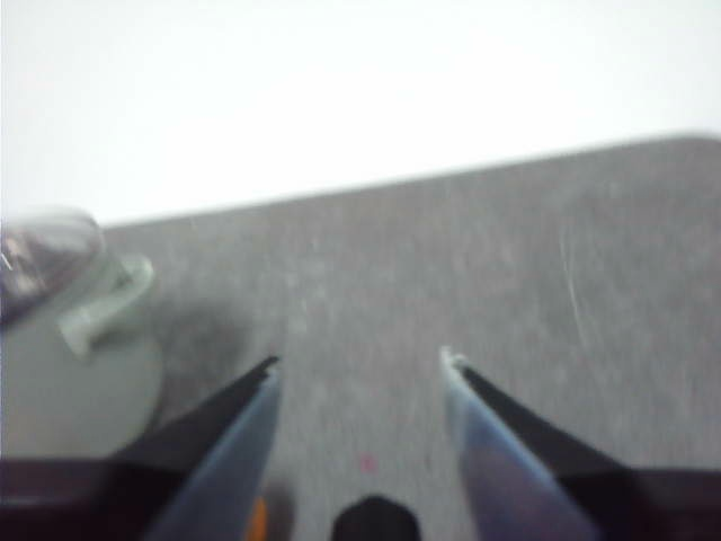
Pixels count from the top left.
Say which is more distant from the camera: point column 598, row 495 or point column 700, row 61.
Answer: point column 700, row 61
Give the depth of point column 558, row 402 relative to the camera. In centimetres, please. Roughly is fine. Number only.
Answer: 33
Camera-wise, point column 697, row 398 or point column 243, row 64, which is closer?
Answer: point column 697, row 398
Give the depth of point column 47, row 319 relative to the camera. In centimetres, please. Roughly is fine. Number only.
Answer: 28
